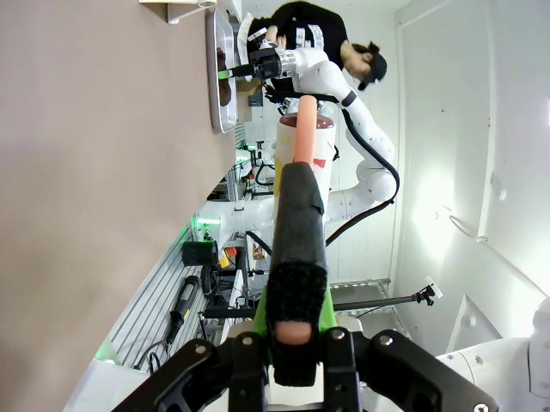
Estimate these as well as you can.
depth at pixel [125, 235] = 0.31 m
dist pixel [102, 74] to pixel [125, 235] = 0.17 m
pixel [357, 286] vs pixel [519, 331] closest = pixel [519, 331]
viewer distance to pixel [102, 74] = 0.25 m
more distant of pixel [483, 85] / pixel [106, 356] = pixel [483, 85]
